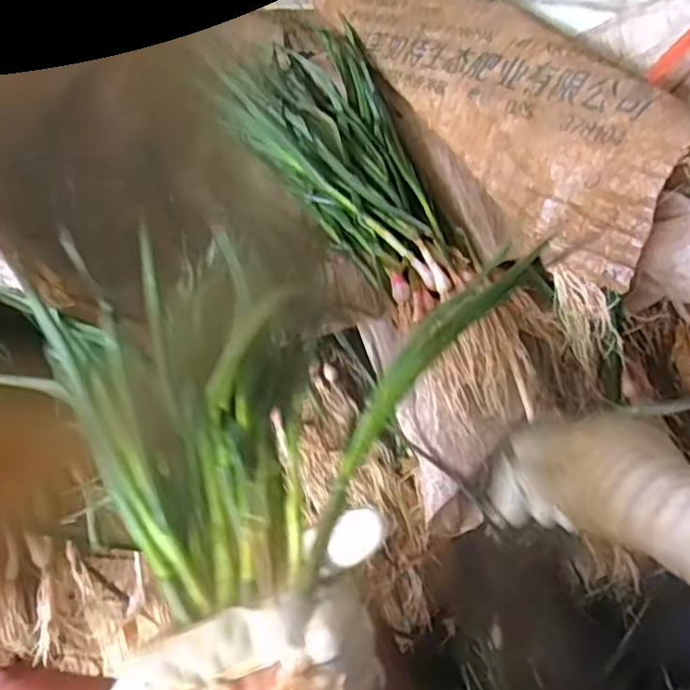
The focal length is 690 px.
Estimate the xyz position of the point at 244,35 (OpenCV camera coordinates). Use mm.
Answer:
(-110, -340, 759)

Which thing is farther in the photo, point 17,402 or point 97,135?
point 97,135

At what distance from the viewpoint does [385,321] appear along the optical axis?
533mm

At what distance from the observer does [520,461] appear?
44.7cm

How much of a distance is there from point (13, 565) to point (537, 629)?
0.468 meters

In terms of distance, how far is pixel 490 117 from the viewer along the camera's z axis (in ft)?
1.715

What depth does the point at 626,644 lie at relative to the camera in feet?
2.151

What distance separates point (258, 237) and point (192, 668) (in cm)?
40.4

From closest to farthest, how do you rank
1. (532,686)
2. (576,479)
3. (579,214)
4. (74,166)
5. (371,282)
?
(576,479) → (579,214) → (371,282) → (74,166) → (532,686)

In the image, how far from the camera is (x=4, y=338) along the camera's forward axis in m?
0.486

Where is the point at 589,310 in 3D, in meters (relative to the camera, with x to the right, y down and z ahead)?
(0.176, -0.025, 0.496)

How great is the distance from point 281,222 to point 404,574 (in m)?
0.303

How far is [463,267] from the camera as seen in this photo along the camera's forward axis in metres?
0.498

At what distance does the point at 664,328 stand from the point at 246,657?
446 millimetres

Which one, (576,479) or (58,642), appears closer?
(576,479)

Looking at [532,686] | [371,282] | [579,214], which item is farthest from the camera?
[532,686]

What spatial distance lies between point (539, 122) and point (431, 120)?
10.5 centimetres

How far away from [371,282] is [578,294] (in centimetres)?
15.3

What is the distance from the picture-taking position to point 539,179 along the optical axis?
48.9cm

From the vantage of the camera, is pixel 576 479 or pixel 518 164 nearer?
pixel 576 479

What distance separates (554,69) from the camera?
50.0 cm

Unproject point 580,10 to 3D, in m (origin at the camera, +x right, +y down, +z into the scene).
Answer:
(0.197, -0.279, 0.577)

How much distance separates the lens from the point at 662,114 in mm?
432
